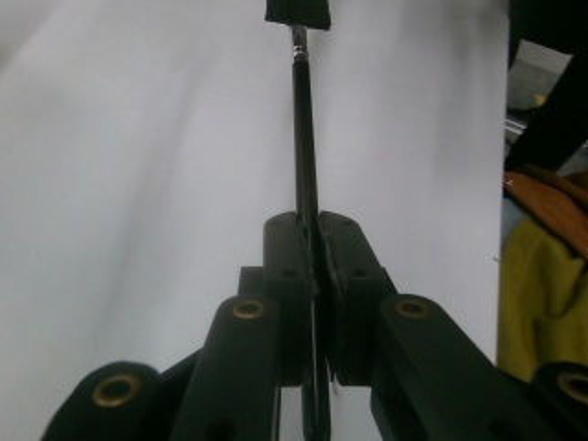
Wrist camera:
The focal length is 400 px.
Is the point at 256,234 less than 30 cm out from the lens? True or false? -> True
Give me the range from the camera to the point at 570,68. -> Approximately 42.0 cm
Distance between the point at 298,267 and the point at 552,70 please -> Approximately 189.1 cm
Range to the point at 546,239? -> Approximately 30.7 cm
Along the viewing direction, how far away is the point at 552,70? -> Approximately 158.2 cm
